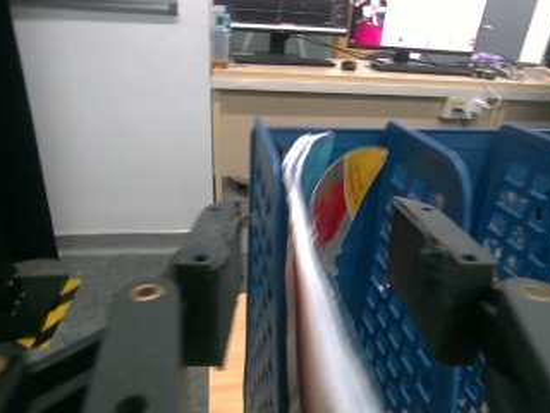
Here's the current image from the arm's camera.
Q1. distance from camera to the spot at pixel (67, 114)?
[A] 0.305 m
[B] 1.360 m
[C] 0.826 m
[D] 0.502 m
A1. [B] 1.360 m

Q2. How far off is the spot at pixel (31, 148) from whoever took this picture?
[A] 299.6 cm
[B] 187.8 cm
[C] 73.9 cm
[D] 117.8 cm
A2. [D] 117.8 cm

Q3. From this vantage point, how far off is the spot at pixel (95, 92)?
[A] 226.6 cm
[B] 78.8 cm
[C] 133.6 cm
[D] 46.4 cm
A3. [C] 133.6 cm

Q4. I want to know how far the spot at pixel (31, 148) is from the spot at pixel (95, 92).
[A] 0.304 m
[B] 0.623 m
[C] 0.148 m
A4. [A] 0.304 m

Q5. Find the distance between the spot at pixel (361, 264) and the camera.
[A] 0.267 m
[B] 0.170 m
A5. [A] 0.267 m

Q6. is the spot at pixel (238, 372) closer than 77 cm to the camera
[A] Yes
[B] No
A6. [A] Yes

